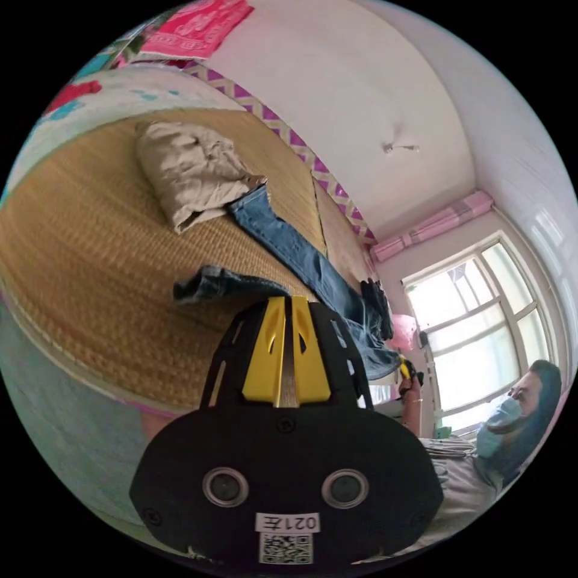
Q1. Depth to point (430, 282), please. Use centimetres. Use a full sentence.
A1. The distance between the lens and point (430, 282) is 224.8 cm.

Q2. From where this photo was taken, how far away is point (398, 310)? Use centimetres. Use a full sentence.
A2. Looking through the camera, point (398, 310) is about 229.2 cm away.

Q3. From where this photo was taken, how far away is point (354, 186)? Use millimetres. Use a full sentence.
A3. Point (354, 186) has a depth from the camera of 2165 mm.

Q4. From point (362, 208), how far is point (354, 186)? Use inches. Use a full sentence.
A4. The distance separating point (362, 208) and point (354, 186) is roughly 16.5 in.

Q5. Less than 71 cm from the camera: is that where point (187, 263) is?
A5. Yes

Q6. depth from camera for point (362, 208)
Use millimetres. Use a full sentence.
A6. Looking through the camera, point (362, 208) is about 2455 mm away.

